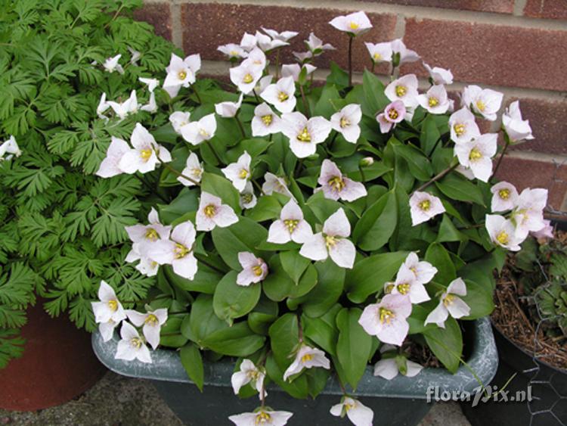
[request] what is distance of the surface at x=7, y=156 to the camera
Report lengths in cm. Digits only.
[reply] 73.1
[request] Report the depth value at the brick at x=277, y=18. Report lengths in cm. Digits only.
[reply] 89.3
[request] Determine whether the surface at x=359, y=56 or the planter rim at x=367, y=380 is closer to the camera.
[reply] planter rim at x=367, y=380
[request] I want to know how far the brick at x=277, y=18 is from the planter rim at x=367, y=380. Report lengths in cm. Digits only.
[reply] 39.5
[request] What distance separates the trillium flower at x=332, y=242 from the camera? Report lengths in cm. Digits only.
[reply] 68.1
